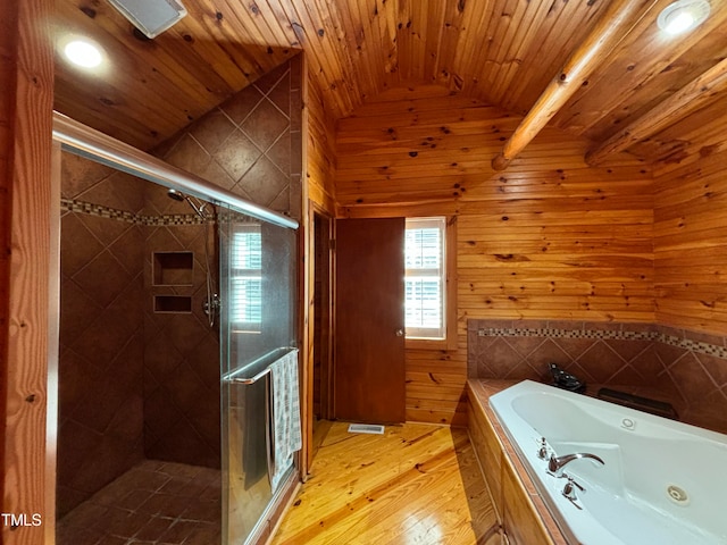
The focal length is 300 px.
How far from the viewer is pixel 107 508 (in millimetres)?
1786

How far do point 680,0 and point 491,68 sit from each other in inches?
47.1

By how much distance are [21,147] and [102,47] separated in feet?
4.86

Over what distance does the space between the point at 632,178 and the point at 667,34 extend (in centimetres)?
133

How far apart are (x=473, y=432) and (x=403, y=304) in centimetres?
116

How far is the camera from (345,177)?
9.59 ft

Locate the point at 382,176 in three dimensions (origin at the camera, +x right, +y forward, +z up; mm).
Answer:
(178, 2875, 914)

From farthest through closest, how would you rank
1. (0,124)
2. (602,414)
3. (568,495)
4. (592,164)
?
(592,164), (602,414), (568,495), (0,124)

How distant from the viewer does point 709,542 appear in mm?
1403

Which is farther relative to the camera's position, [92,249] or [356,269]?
[356,269]

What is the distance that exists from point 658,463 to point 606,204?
6.25 feet

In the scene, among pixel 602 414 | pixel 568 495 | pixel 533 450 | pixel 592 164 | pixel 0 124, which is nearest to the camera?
pixel 0 124

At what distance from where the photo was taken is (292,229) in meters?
1.95

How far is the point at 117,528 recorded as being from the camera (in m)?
1.66

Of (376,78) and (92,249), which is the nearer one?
(92,249)

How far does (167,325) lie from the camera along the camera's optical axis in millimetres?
2193

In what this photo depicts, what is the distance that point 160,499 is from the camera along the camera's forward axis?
186cm

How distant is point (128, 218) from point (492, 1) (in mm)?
2699

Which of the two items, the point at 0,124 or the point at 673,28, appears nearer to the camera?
the point at 0,124

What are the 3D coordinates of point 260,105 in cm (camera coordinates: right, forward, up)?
(-69, 203, 112)

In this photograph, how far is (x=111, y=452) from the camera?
200 centimetres

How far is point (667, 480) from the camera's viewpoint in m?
1.62

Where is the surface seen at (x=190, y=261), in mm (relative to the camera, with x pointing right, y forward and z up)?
(-1278, 2229, 80)
